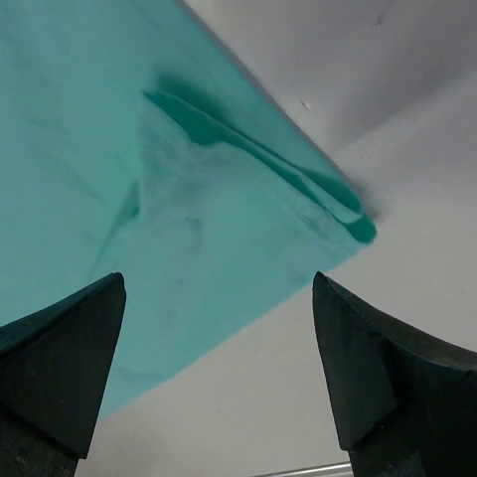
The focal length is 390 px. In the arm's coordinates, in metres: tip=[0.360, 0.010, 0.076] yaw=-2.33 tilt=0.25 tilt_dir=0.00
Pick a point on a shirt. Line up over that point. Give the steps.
Shirt: pixel (33, 149)
Spot straight below the gripper: (242, 194)
Offset right in the picture ≈ -0.108 m
Offset up in the picture ≈ 0.017 m
Picture right, in the arm's axes = (cos(yaw), sin(yaw)) = (cos(-2.33), sin(-2.33)) = (-0.688, -0.725)
Picture up, in the arm's axes = (-sin(yaw), cos(yaw)) = (0.725, -0.688)
Move = offset right × picture right + offset up × picture up = -0.108 × (-0.688, -0.725) + 0.017 × (0.725, -0.688) = (0.087, 0.067) m
New position = tip + move = (0.360, 0.010) + (0.087, 0.067) = (0.447, 0.077) m
Distance to move = √(0.087² + 0.067²) = 0.110 m
Lined up already (within 0.02 m)? 0.110 ≥ 0.02, so no
